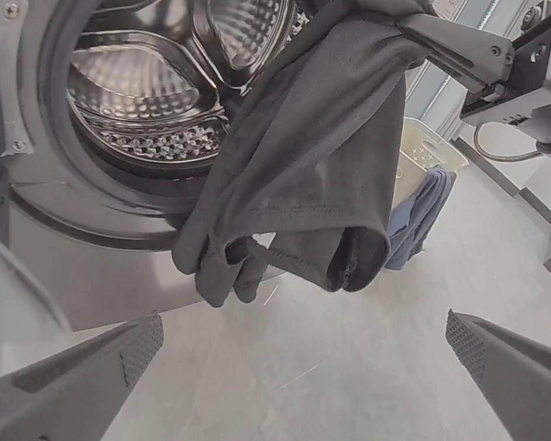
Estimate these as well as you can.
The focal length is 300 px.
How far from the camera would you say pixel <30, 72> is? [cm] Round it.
around 17 centimeters
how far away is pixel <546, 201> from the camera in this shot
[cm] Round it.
around 188 centimeters
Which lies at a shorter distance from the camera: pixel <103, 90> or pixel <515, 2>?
pixel <103, 90>
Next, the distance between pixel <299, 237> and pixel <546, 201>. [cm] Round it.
around 274 centimeters
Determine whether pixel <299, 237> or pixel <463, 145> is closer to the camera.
pixel <299, 237>
